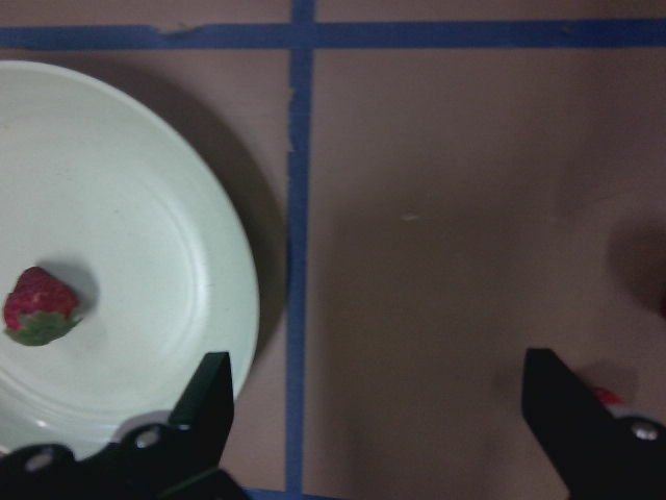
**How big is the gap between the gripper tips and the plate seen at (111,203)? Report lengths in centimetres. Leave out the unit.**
12.0

